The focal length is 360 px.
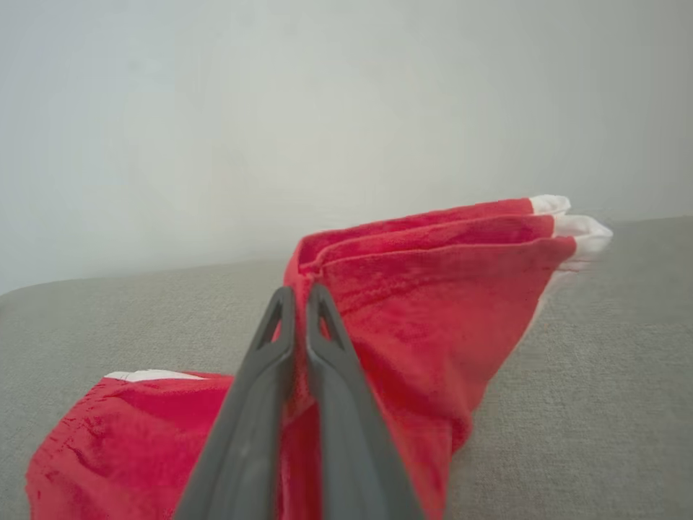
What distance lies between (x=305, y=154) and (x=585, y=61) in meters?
0.316

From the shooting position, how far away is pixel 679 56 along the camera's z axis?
363 mm

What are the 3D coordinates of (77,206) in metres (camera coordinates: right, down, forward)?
(-0.487, -0.100, 0.597)

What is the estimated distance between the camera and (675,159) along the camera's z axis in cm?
40.9

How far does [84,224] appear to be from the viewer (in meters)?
0.616

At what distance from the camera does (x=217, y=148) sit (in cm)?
49.4

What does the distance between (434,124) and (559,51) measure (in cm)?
13.3

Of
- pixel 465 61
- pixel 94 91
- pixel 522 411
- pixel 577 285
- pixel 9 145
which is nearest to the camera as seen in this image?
pixel 522 411

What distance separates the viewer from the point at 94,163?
1.783ft

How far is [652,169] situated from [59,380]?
648 millimetres

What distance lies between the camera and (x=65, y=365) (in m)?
0.302

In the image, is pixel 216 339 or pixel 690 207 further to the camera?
pixel 690 207

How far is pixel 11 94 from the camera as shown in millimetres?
505

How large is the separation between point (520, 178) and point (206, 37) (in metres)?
0.415

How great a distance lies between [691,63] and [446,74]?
231mm

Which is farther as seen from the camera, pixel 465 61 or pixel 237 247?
pixel 237 247

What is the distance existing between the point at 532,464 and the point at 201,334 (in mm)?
258

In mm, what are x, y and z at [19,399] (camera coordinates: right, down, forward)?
(-291, 124, 272)

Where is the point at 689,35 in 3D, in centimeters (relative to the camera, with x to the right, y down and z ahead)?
(32.4, -21.2, 35.3)

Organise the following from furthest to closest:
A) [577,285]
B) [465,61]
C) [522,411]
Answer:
1. [465,61]
2. [577,285]
3. [522,411]

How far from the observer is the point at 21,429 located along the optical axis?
0.794 ft

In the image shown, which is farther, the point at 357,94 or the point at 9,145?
the point at 9,145

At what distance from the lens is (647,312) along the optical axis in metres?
0.234
